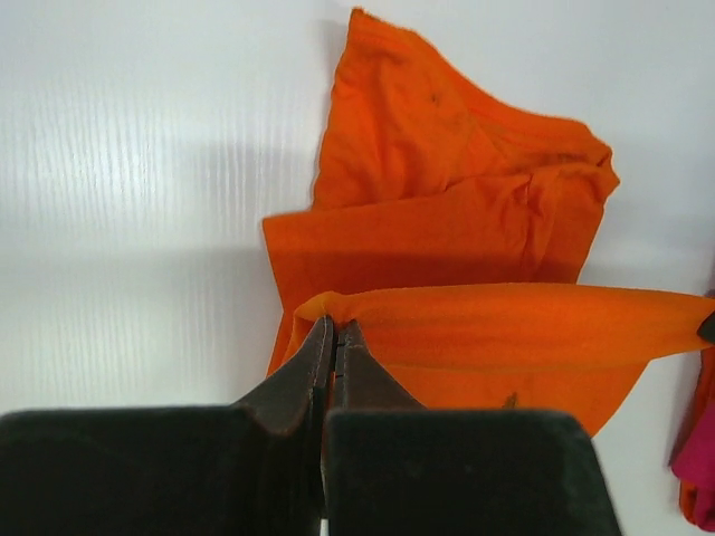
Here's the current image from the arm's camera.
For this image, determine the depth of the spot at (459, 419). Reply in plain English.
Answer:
That's 3.4cm.
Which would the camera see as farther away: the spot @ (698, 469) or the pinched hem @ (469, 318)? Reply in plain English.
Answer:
That's the spot @ (698, 469).
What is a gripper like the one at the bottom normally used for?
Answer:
It is used for grasping and holding objects.
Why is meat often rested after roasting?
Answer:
Resting helps the meat keep more of its juices when it is cut.
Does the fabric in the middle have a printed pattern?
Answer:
No, it looks plain, with only folds and creases showing.
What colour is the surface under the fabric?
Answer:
The surface is white or pale grey.
